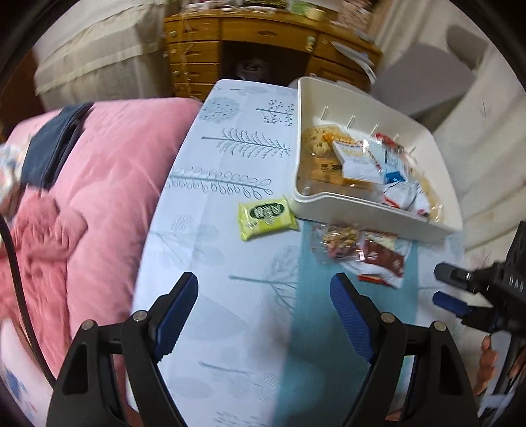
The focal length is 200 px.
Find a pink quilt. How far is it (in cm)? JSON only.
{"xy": [107, 190], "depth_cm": 39.8}
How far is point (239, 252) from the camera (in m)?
0.254
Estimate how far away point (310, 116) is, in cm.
35.7
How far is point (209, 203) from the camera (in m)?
0.273
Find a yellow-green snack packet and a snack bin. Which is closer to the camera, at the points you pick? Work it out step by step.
Yellow-green snack packet: pixel (262, 217), depth ≈ 25.6 cm
Snack bin: pixel (324, 102), depth ≈ 32.8 cm
Compare the depths: 25.6 < 32.8
Closer to the camera: yellow-green snack packet
